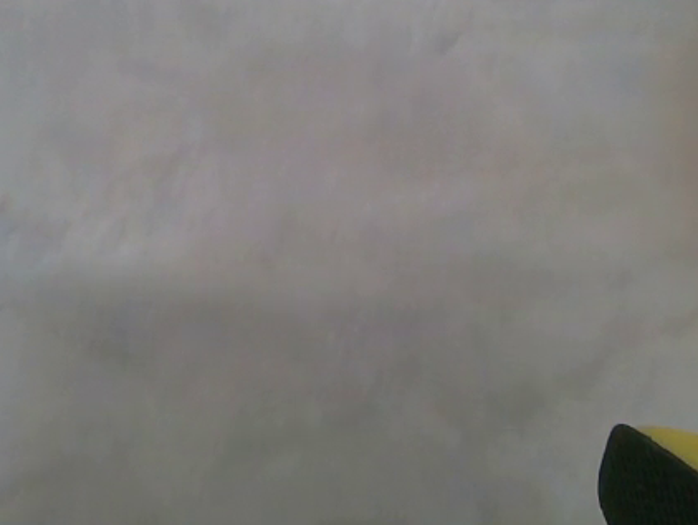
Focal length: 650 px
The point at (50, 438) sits 14 cm from the camera.
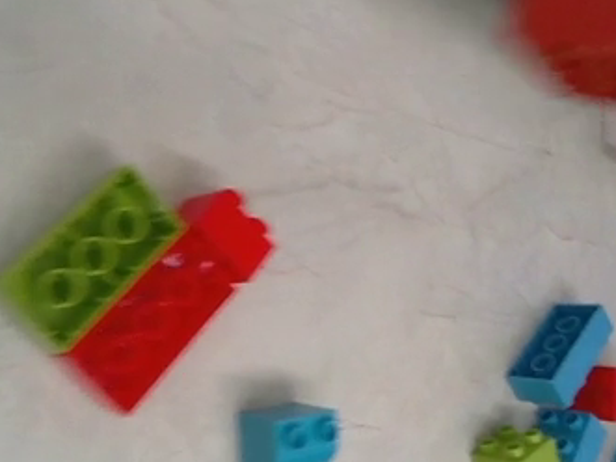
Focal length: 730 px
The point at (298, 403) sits 32 cm from the camera.
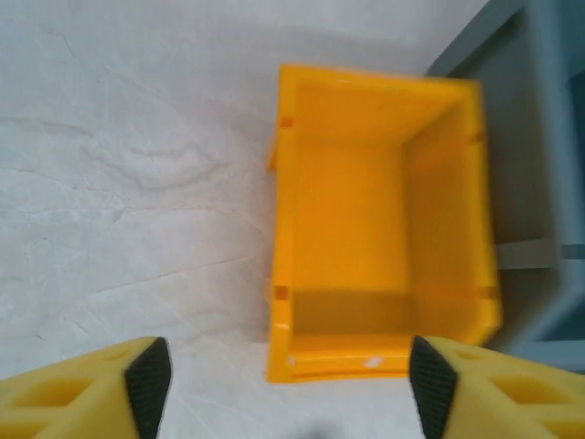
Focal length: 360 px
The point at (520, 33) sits 20 cm from the camera.
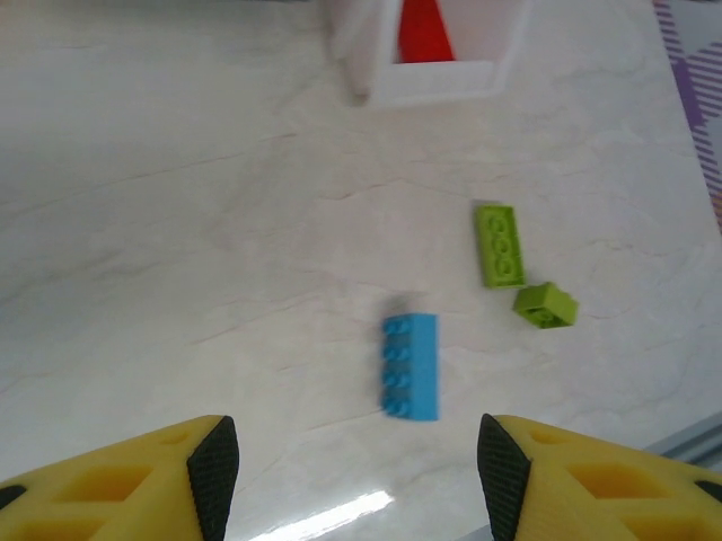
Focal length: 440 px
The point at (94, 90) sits 25 cm from the camera.
